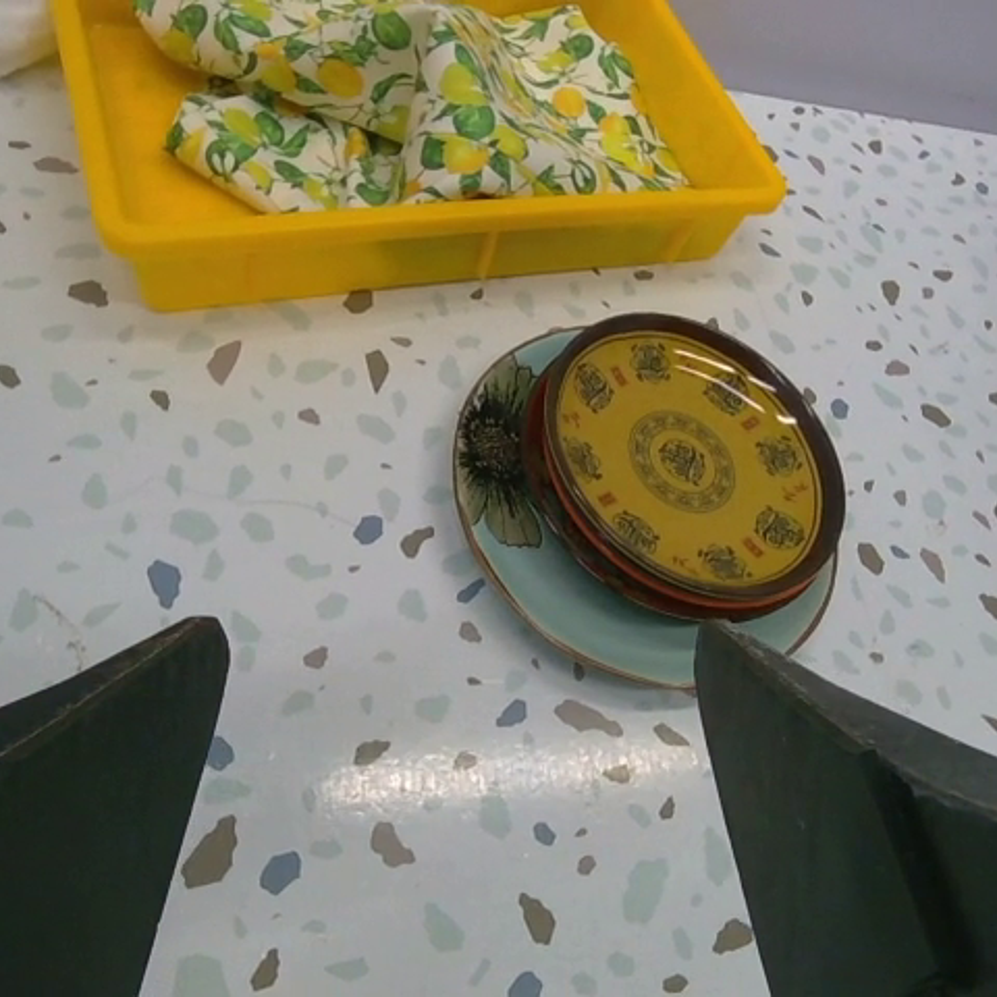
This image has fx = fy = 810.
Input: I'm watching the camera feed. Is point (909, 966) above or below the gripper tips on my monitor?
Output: below
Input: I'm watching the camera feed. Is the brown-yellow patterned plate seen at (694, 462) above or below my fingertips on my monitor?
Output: above
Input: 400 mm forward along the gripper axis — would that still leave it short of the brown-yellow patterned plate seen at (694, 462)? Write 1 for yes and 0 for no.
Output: 0
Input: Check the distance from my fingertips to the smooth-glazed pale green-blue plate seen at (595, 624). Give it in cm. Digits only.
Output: 21.2
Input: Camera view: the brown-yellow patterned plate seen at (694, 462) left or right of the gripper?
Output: right
